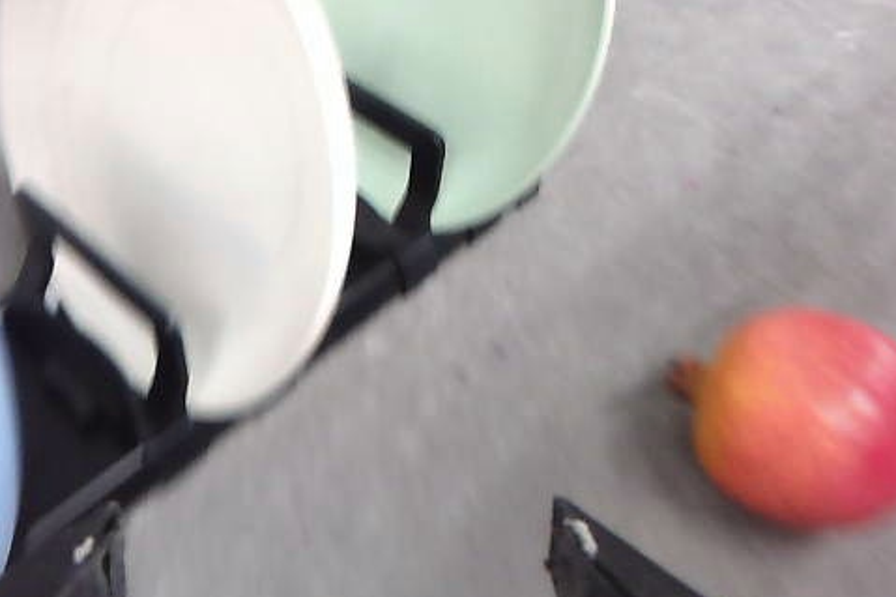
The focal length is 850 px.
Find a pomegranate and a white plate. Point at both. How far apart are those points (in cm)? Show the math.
Pomegranate: pixel (803, 401), depth ≈ 29.5 cm
White plate: pixel (174, 115), depth ≈ 34.7 cm
Gap across the image ≈ 25.3 cm
Depth gap = 34.7 - 29.5 = 5.2 cm
Straight-line distance = √(gap across the image² + depth gap²) = √(25.3² + 5.2²) = 25.8 cm
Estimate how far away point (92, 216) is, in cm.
39.0
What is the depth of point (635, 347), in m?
0.398
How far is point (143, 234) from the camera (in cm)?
37.5
